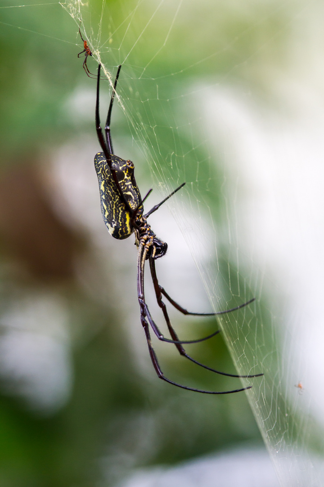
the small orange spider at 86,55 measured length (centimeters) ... 1.8
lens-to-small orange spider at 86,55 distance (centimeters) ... 14.1
